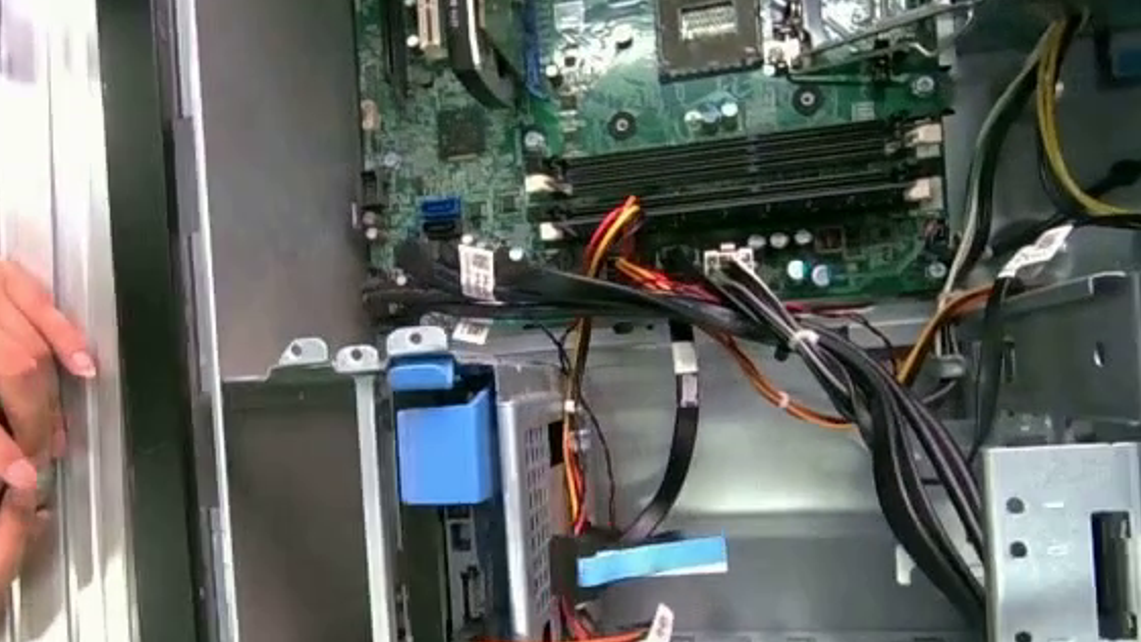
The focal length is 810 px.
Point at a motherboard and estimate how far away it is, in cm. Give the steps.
Pixel: (722, 64)
Edges: (361, 101), (948, 101)
Size in the image = 948 - 361 = 587 px
Physical size ≈ 24.4 cm
Depth = focal length × physical size / size in the image = 810 × 24.4 / 587 = 33.7 cm
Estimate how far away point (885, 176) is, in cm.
31.0
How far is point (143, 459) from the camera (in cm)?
22.0
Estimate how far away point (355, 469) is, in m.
0.355
